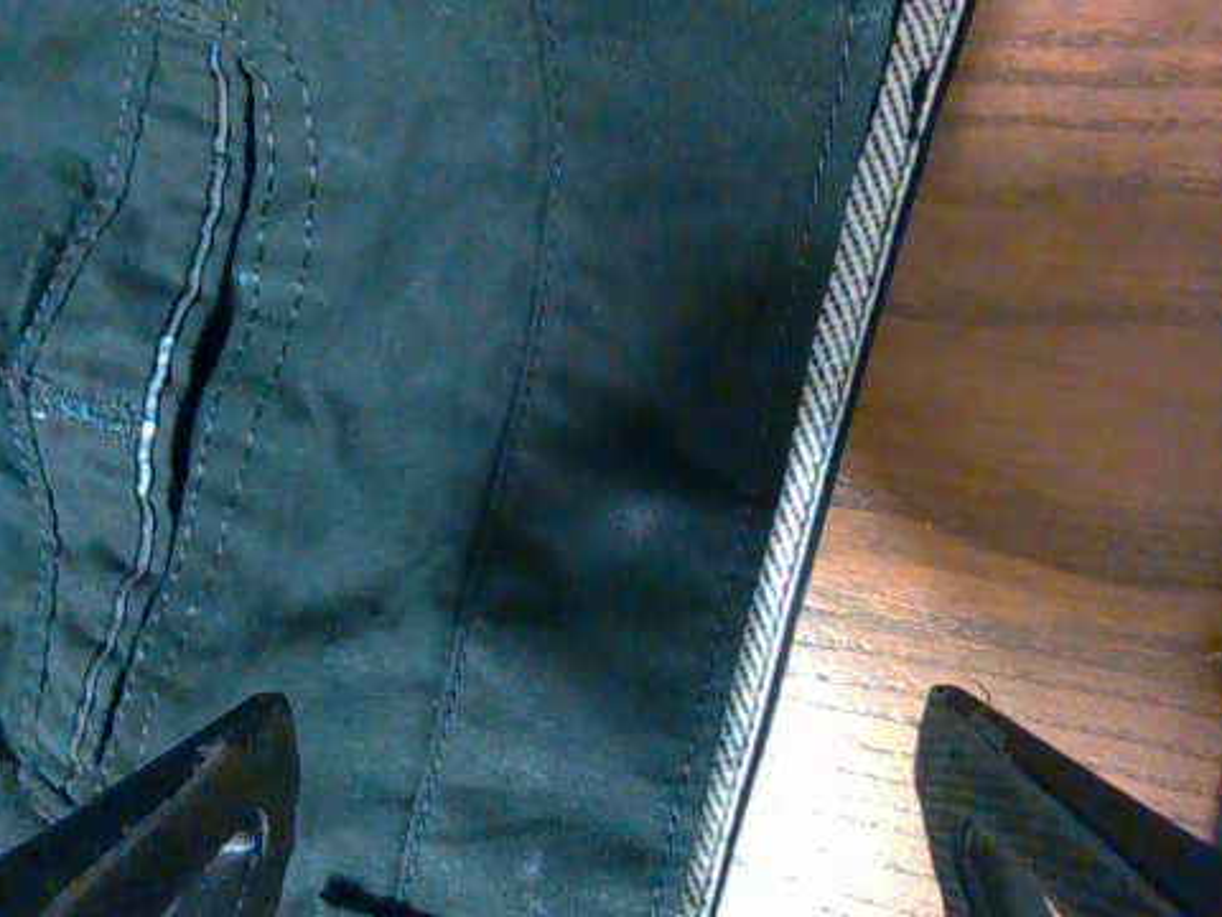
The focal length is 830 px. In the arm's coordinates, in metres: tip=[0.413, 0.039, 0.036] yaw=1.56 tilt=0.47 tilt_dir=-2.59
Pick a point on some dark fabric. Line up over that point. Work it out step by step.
Dark fabric: pixel (451, 480)
Going straight down, the gripper lands at: (667, 659)
Offset right in the picture ≈ -0.037 m
Offset up in the picture ≈ 0.029 m
Picture right, in the arm's axes = (cos(yaw), sin(yaw)) = (cos(1.56), sin(1.56)) = (0.011, 1.000)
Picture up, in the arm's axes = (-sin(yaw), cos(yaw)) = (-1.000, 0.011)
Move = offset right × picture right + offset up × picture up = -0.037 × (0.011, 1.000) + 0.029 × (-1.000, 0.011) = (-0.029, -0.037) m
Target = tip + move = (0.413, 0.039) + (-0.029, -0.037) = (0.384, 0.002) m
Length of the move = √((-0.029)² + (-0.037)²) = 0.047 m
Lined up before moving (within 0.02 m)? 0.047 ≥ 0.02, so no
